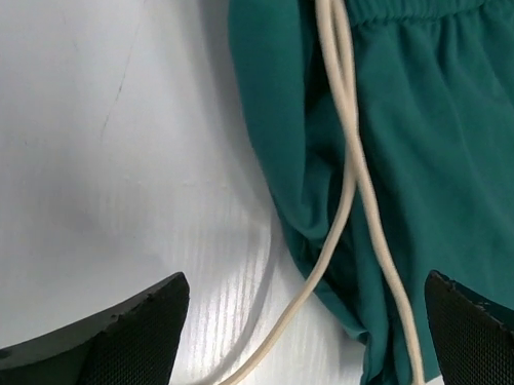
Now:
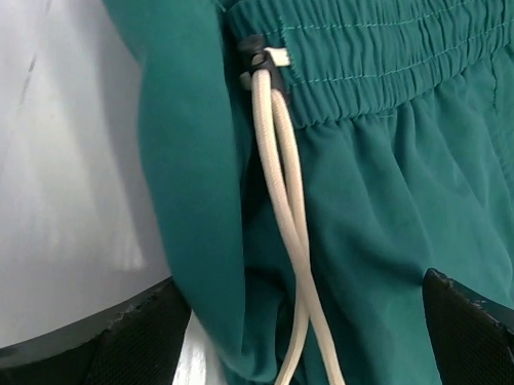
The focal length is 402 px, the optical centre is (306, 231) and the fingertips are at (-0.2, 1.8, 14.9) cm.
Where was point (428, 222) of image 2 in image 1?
[464, 120]
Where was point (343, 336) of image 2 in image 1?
[385, 201]
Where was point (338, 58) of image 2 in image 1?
out of view
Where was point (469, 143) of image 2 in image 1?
[511, 62]
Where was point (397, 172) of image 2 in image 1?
[436, 71]
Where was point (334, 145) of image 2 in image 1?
[381, 39]
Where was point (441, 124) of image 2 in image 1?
[484, 42]
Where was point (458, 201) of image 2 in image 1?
[496, 111]
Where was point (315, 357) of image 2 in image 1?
[360, 219]
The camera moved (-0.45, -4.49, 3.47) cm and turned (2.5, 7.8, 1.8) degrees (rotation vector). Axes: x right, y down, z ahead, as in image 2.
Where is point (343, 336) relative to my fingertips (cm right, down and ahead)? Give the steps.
Match in image 1: (385, 201)
Lens distortion: small
Without the rotation = (385, 201) rotated by (-2.5, -7.8, -1.8) degrees = (329, 217)
Disparity in y = 217 − 336 = -119 px
Pixels from centre = 217 − 231 = -14 px
Depth = (focal length × move down − pixels from centre × move ahead) / disparity = (402 × (-4.49) − (-14) × 3.47) / (-119) = (-1804.98 − (-48.58)) / (-119) = -1756.4 / (-119) = 14.8 cm
Right of the camera = (x − centre x) × depth / focal length = (343 − 306) × 14.8 / 402 = 1.4 cm
Down from the camera = (y − centre y) × depth / focal length = (336 − 231) × 14.8 / 402 = 3.9 cm
Offset = (right, down, depth) − fingertips = (1.4, 3.9, 14.8) − (-0.2, 1.8, 14.9) = (1.6, 2.1, -0.1) cm
Between the fingers? maybe
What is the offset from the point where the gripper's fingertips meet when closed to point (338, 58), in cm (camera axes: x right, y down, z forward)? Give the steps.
Match in image 1: out of view, so can't triangulate
Estimated depth ≈ 14.4 cm
Right of the camera = (x − centre x) × depth / focal length = (338 − 306) × 14.4 / 402 = 1.1 cm
Down from the camera = (y − centre y) × depth / focal length = (58 − 231) × 14.4 / 402 = -6.2 cm
Offset = (right, down, depth) − fingertips = (1.1, -6.2, 14.4) − (-0.2, 1.8, 14.9) = (1.3, -8.0, -0.5) cm
Between the fingers? no
